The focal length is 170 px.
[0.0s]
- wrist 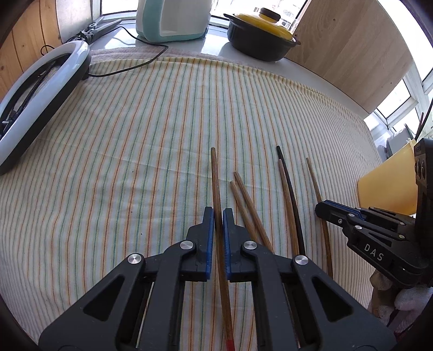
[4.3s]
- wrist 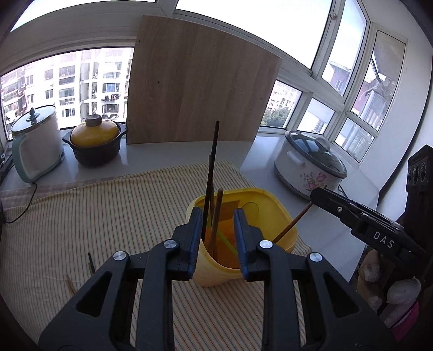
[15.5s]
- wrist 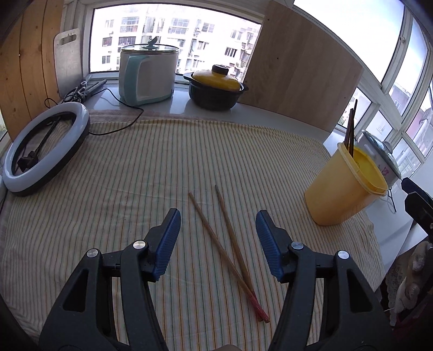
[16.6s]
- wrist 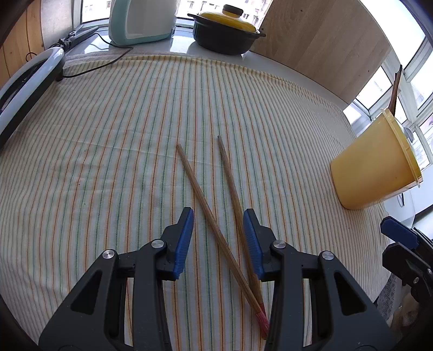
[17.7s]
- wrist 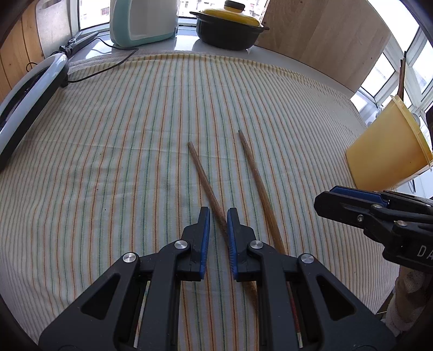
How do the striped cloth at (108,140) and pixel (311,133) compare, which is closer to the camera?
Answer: striped cloth at (108,140)
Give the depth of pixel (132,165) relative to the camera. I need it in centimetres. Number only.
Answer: 13.3
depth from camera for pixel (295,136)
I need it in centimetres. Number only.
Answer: 20.1
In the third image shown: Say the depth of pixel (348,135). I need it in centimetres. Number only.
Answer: 21.6
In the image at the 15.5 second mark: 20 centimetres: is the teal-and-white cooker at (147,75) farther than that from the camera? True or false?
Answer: True.
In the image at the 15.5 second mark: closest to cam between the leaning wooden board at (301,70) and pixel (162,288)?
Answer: pixel (162,288)
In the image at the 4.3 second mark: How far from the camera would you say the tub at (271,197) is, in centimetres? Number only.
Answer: 25.4
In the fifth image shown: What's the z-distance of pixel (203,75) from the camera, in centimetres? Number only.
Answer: 21.8
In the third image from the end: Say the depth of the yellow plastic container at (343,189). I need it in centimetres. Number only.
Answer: 21.2
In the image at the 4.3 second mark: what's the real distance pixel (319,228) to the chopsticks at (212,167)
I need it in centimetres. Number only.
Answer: 43.8
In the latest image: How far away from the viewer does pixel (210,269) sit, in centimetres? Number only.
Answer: 10.9
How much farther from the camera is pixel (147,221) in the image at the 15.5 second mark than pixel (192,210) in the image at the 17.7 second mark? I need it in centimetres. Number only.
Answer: 7.4
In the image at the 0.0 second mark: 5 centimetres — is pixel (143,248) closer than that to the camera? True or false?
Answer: False.
